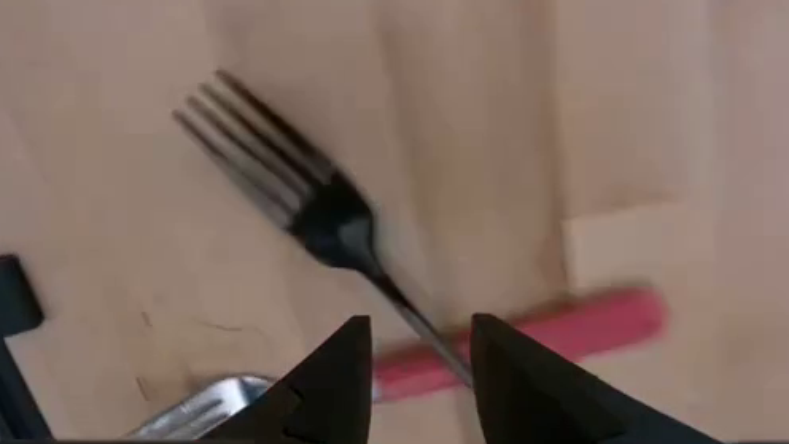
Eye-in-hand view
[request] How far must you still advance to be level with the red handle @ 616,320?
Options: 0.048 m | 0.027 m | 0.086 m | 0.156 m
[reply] 0.048 m
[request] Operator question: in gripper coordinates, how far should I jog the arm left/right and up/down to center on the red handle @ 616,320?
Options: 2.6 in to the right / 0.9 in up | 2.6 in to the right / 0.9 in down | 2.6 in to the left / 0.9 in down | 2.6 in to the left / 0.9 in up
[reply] 2.6 in to the right / 0.9 in down
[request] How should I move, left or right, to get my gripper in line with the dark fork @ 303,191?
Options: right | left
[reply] left
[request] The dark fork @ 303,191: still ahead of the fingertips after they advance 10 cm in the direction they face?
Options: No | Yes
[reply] No
